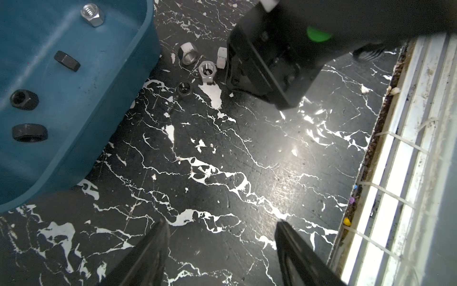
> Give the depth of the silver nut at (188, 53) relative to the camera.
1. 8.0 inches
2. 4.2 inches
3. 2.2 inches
1
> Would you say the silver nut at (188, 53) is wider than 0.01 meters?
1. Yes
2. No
1
